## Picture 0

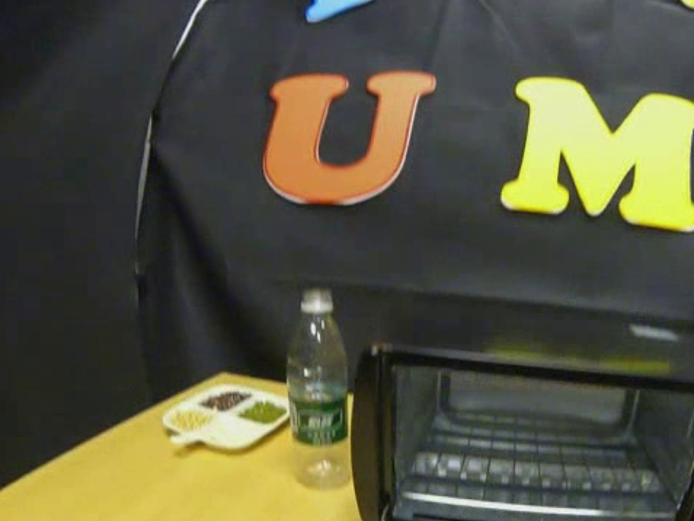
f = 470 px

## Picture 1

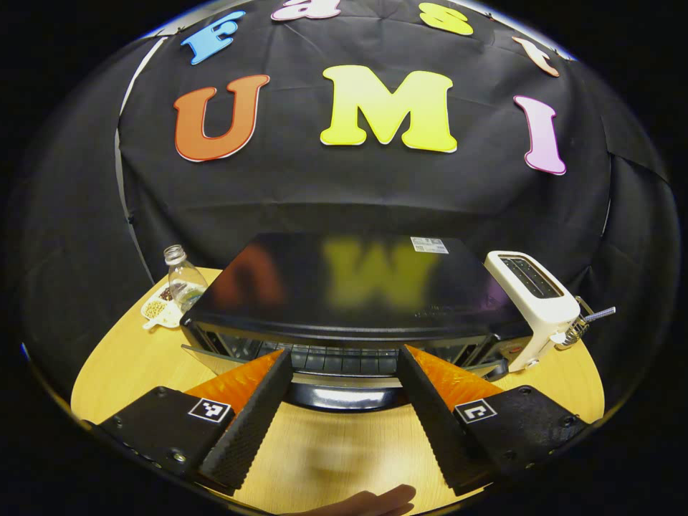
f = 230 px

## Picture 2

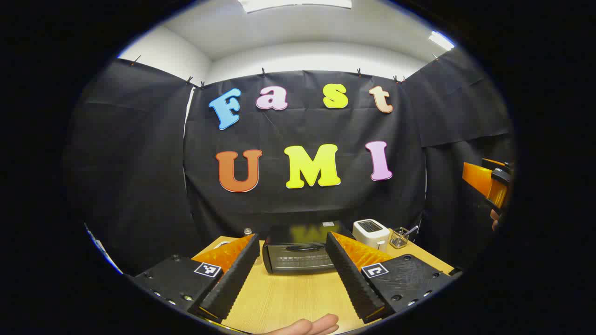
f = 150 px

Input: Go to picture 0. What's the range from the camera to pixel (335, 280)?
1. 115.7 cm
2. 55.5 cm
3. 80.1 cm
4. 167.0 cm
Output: 3
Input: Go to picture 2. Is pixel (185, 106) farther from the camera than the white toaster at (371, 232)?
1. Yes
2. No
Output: 1
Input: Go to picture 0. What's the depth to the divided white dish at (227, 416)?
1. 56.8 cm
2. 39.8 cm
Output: 1
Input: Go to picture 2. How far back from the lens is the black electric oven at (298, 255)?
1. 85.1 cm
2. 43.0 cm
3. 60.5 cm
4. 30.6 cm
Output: 2
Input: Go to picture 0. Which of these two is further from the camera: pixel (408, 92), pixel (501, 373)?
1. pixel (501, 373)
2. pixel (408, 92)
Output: 2
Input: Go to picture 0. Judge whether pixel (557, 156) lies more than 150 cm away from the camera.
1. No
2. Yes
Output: 1
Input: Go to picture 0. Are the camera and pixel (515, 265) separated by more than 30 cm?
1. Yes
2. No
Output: 1
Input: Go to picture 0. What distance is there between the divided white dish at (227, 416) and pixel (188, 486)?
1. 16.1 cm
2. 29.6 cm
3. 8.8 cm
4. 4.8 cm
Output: 1
